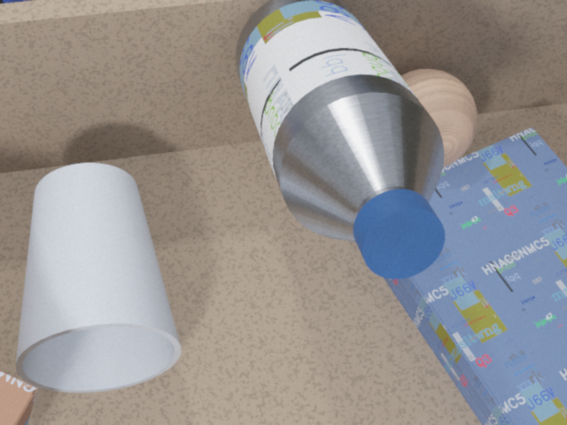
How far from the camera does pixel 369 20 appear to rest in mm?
451

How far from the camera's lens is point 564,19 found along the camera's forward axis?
1.576ft

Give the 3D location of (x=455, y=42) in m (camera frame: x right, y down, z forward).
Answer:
(0.096, -0.095, 0.479)

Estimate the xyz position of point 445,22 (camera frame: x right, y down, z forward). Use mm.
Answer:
(88, -103, 464)

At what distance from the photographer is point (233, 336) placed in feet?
1.478

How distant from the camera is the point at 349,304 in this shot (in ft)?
1.522

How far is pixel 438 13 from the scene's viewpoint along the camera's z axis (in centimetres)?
45.7

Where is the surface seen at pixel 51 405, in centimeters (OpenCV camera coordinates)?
(-11.6, 9.7, 42.5)

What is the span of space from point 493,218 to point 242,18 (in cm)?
17.1

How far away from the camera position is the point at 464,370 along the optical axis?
0.424 m

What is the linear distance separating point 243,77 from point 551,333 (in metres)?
0.198

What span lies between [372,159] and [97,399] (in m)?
0.205

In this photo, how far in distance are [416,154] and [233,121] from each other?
200 mm

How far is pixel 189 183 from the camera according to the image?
1.647 ft

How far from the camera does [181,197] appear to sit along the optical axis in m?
0.496

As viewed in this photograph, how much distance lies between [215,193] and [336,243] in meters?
0.076

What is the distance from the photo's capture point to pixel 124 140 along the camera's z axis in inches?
19.52

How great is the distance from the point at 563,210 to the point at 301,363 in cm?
16.5
